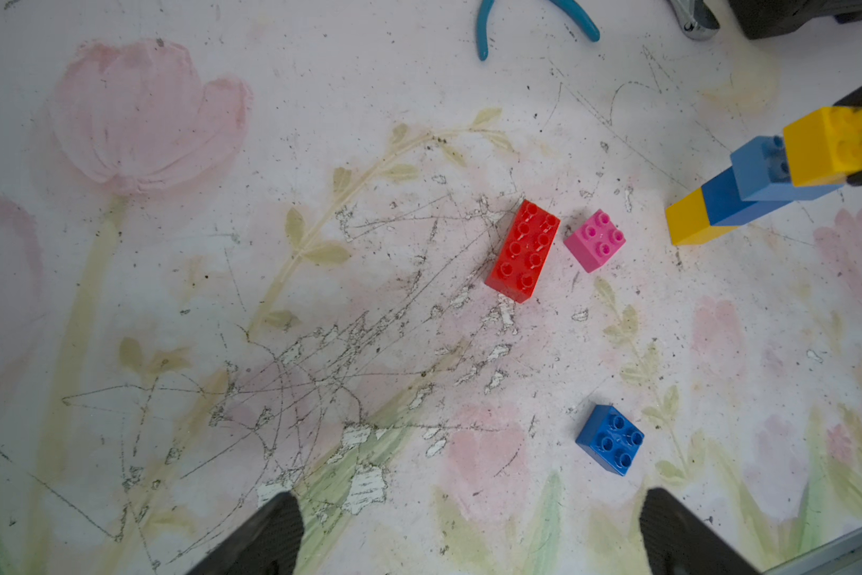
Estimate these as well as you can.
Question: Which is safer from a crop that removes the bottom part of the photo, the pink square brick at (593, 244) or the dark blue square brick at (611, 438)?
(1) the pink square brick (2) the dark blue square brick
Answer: (1)

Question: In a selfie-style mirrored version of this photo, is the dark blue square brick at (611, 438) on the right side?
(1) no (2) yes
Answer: (1)

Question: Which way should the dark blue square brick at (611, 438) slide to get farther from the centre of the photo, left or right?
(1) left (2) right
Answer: (2)

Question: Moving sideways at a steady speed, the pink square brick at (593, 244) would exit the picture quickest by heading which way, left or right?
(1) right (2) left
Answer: (1)

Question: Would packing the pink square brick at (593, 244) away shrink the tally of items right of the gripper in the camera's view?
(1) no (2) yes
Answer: (2)

